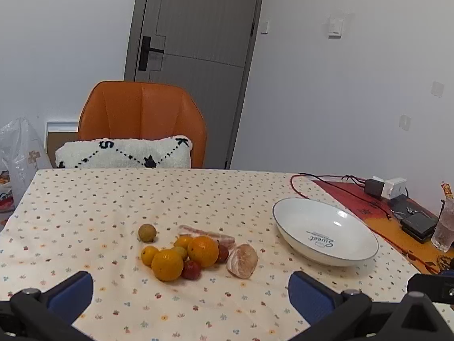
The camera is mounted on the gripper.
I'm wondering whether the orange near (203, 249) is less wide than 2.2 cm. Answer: No.
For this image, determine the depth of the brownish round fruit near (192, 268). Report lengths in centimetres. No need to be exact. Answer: About 37 cm.
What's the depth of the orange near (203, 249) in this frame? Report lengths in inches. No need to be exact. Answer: About 15 in.
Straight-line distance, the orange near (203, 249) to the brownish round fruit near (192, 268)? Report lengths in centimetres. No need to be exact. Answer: About 3 cm.
